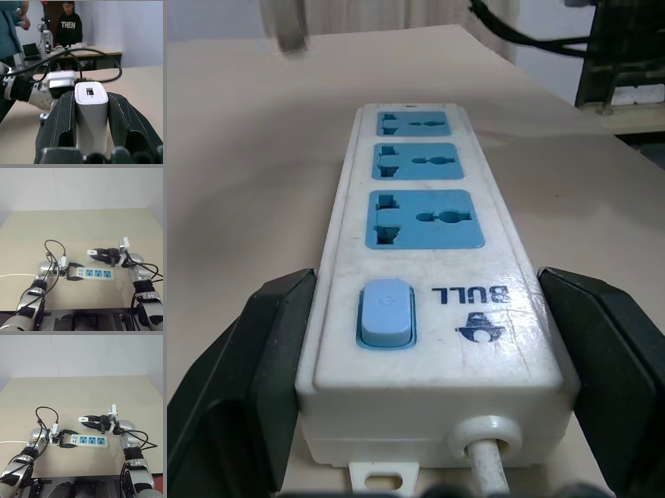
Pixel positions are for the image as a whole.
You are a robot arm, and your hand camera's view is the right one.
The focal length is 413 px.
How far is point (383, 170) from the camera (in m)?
0.150
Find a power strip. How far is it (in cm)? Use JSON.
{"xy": [436, 302], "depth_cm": 9.2}
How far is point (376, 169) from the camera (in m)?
0.148
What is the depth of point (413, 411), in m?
0.075
